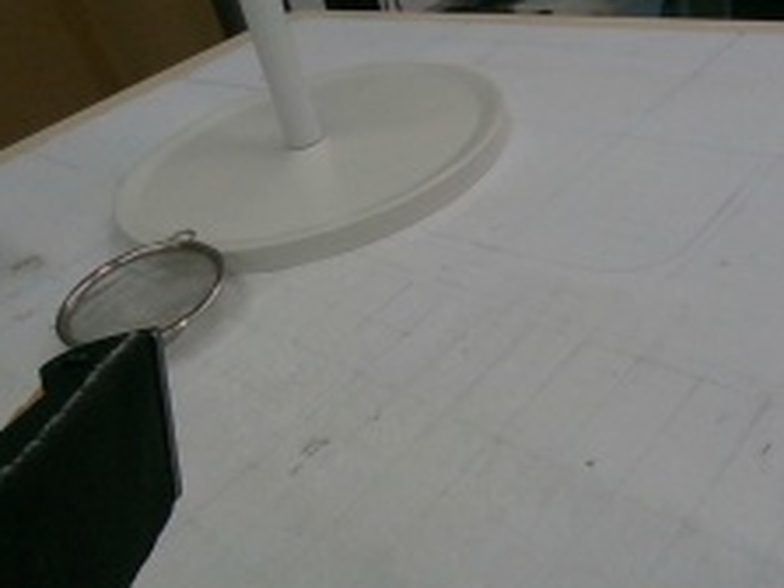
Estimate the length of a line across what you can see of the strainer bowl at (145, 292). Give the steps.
Actual span ≈ 7.1 cm
Edges: (56, 330), (222, 266)
Span in the image = √((222 - 56)² + (330 - 266)²) = 178 px
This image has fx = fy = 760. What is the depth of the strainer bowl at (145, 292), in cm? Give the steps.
Depth = focal length · actual span / span in the image = 760 · 7.1 / 178 = 30.3 cm
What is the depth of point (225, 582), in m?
0.200
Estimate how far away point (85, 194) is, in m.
0.444
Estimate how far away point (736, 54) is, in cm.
39.5
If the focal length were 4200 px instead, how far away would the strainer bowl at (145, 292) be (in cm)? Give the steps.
Depth = focal length · actual span / span in the image = 4200 · 7.1 / 178 = 167.5 cm
